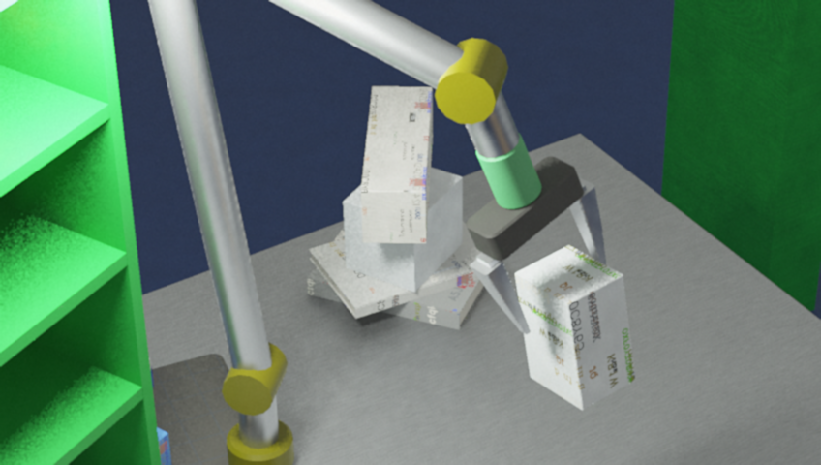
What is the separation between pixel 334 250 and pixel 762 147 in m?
1.084

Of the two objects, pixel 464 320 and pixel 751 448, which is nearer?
pixel 751 448

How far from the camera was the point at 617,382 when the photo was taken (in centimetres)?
194.6

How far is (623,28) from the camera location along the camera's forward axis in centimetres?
422.3

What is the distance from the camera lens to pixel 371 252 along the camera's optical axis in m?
2.310

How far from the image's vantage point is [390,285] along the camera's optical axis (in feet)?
7.607

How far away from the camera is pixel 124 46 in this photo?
4.193m

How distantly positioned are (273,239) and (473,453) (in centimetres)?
154.6

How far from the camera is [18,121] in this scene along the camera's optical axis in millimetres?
1762

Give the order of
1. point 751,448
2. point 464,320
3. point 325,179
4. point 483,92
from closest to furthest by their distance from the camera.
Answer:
point 483,92, point 751,448, point 464,320, point 325,179

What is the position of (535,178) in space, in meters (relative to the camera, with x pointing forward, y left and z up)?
(1.828, -0.111, 0.047)

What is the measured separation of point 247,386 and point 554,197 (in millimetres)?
396

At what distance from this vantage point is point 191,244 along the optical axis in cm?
363.6

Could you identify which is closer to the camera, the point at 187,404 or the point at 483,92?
the point at 483,92

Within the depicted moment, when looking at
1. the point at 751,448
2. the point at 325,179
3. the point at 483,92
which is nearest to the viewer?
the point at 483,92

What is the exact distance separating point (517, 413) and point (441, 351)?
132 millimetres

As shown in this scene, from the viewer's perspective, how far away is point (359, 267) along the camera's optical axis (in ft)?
7.655

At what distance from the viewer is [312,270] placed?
2366mm

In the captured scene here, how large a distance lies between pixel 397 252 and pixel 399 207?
10.3 cm

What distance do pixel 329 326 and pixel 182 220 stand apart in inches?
55.83

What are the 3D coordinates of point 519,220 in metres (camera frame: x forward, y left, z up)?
(1.828, -0.096, 0.011)

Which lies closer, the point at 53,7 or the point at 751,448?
the point at 53,7

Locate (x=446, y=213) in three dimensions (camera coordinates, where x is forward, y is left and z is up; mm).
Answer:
(2318, -41, 21)
